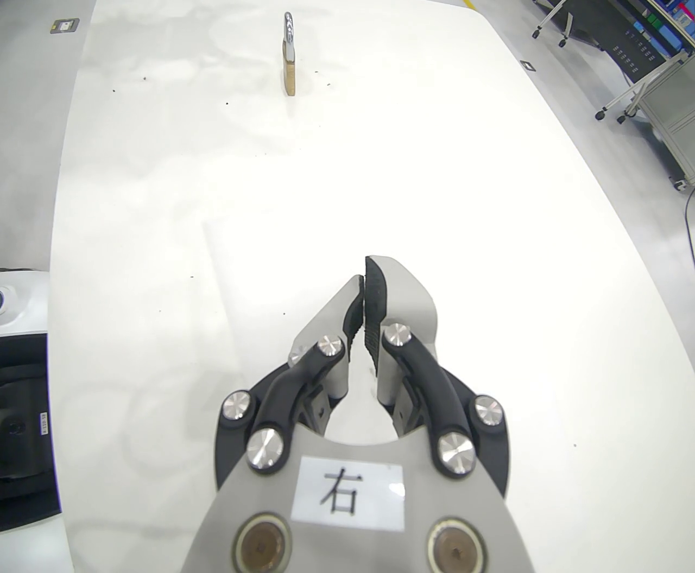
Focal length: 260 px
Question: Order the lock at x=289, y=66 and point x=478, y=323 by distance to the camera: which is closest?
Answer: Point x=478, y=323.

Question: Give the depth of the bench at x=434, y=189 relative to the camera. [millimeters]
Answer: 267 mm.

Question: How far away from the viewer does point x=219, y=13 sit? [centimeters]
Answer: 31.6 cm.

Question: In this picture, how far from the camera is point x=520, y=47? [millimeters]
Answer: 2066 mm.

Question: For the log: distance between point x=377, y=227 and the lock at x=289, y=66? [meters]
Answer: 0.194 m.

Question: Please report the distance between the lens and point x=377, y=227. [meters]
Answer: 0.238 m.

